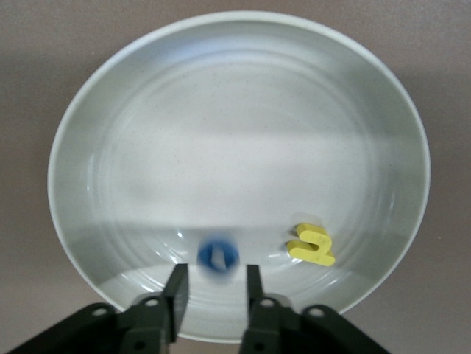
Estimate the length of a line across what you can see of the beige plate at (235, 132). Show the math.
True span ≈ 18.8 cm
Opposite edges: (55, 226), (420, 121)
Span in pixels = √((420 − 55)² + (226 − 121)²) = 380 px
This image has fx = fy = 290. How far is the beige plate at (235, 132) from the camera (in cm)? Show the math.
Distance from the camera = focal length × true span ÷ span in pixels = 290 × 18.8 ÷ 380 = 14.3 cm
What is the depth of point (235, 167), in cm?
16.2
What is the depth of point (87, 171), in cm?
14.7
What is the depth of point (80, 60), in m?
0.137
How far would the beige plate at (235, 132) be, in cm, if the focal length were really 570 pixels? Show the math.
Distance from the camera = focal length × true span ÷ span in pixels = 570 × 18.8 ÷ 380 = 28.2 cm
